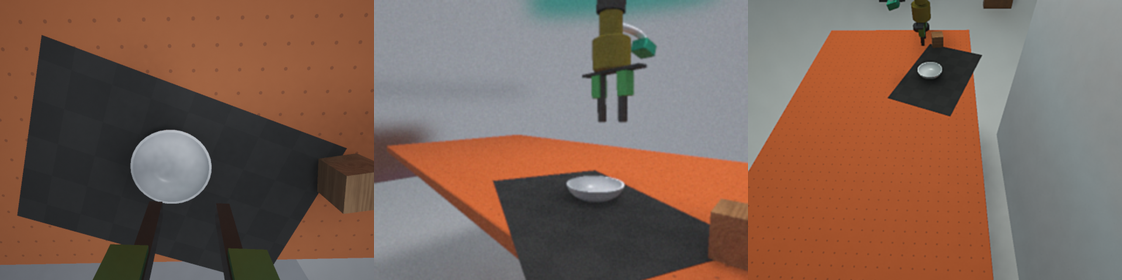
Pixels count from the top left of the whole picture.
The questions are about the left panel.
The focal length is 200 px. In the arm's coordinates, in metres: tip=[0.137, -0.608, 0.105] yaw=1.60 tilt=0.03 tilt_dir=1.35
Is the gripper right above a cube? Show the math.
Cube: pixel (347, 182)
Spot straight below the gripper: (187, 147)
Offset right in the picture ≈ 0.192 m
Offset up in the picture ≈ -0.024 m
Picture right, in the arm's axes = (cos(yaw), sin(yaw)) = (cos(1.60), sin(1.60)) = (-0.029, 1.000)
Picture up, in the arm's axes = (-sin(yaw), cos(yaw)) = (-1.000, -0.029)
Move = offset right · picture right + offset up · picture up = 0.192 · (-0.029, 1.000) + (-0.024) · (-1.000, -0.029) = (0.018, 0.193) m
Goal = tip + move = (0.137, -0.608) + (0.018, 0.193) = (0.155, -0.415) m
Length of the move = √(0.018² + 0.193²) = 0.194 m
Lined up (within 0.02 m)? 0.194 ≥ 0.02, so no
